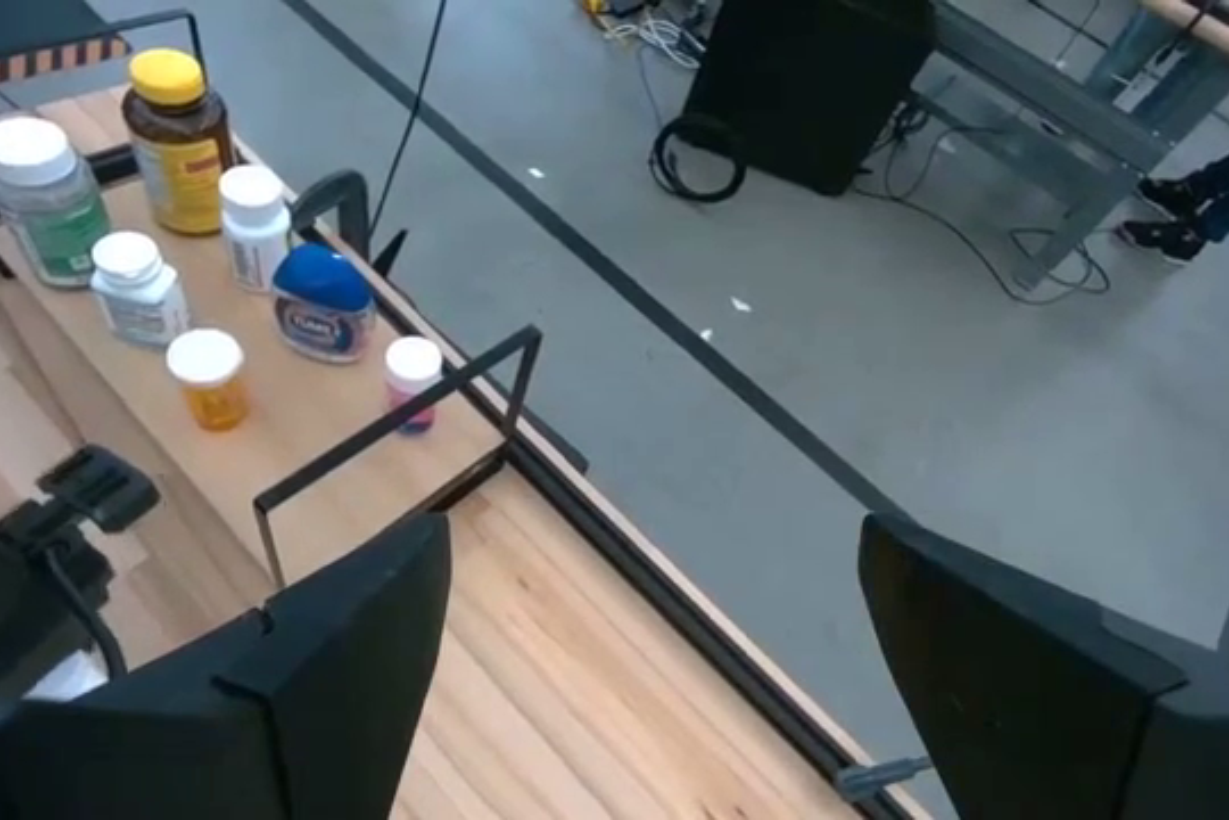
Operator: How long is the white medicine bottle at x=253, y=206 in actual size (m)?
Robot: about 0.099 m
